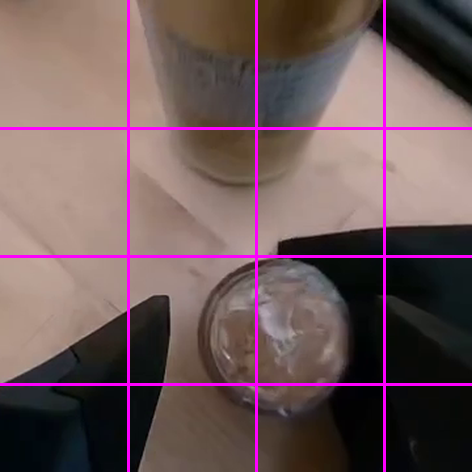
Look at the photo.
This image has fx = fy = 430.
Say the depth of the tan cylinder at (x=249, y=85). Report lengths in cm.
9.8 cm

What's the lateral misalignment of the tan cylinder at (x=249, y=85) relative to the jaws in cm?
0.7 cm left

